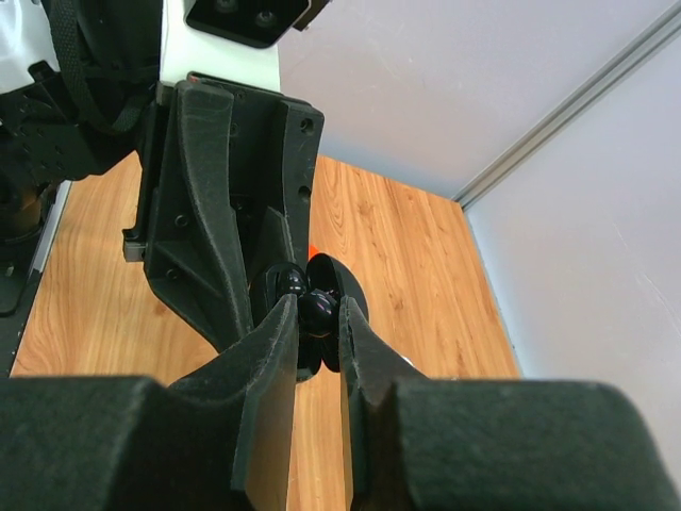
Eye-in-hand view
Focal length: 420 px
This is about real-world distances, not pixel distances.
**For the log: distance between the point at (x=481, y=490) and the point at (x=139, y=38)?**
approx. 0.252 metres

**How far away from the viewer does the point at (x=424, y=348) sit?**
approx. 0.630 metres

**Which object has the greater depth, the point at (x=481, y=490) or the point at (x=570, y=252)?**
the point at (x=570, y=252)

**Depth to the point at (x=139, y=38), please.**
approx. 0.214 metres

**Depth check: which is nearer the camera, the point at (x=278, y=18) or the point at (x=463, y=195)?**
the point at (x=278, y=18)

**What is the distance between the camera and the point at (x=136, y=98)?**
approx. 0.240 metres

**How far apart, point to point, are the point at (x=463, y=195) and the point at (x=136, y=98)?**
approx. 0.803 metres

